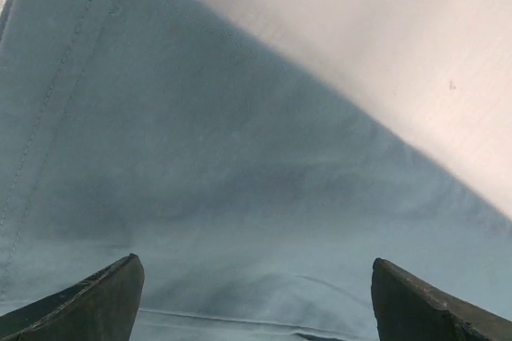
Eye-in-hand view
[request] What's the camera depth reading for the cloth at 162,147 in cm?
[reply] 16 cm
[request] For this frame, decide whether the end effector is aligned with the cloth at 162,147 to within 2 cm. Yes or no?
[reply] no
